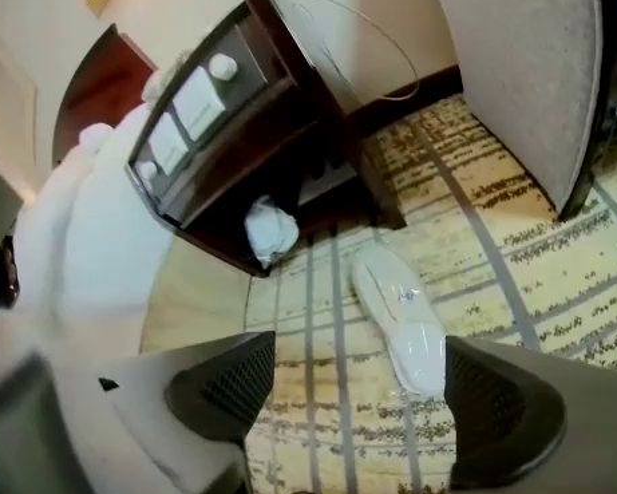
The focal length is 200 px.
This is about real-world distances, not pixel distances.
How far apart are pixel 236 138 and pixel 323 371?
482mm

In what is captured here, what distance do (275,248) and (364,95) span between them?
64.8 cm

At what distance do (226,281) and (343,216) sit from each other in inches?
17.00

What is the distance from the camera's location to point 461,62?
1.112 ft

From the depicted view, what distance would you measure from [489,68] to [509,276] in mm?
451

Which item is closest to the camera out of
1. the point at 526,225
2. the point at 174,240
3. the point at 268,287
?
the point at 526,225

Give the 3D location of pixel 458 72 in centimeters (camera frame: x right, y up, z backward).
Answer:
(52.3, 65.9, -46.7)

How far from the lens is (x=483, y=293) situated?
0.27 meters

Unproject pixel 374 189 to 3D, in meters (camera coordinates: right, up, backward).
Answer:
(0.122, 0.110, -0.360)

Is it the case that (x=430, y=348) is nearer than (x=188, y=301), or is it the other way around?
(x=430, y=348)

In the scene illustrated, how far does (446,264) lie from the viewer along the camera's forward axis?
33.9 cm

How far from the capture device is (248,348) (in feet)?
0.24

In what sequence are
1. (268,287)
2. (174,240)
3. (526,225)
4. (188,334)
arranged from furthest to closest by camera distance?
(268,287) → (174,240) → (188,334) → (526,225)

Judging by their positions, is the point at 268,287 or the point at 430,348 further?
the point at 268,287

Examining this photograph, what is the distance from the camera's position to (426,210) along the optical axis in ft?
1.38

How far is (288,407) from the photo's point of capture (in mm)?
423

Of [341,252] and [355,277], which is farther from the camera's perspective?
[341,252]

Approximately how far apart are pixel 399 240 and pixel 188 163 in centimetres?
47.4

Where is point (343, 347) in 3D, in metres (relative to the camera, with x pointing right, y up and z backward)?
(0.068, -0.216, -0.409)

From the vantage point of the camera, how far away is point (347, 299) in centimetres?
45.8

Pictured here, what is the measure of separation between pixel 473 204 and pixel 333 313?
409 mm

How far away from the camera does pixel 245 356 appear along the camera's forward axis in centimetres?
7.1

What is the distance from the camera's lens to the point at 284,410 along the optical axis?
42.6 centimetres
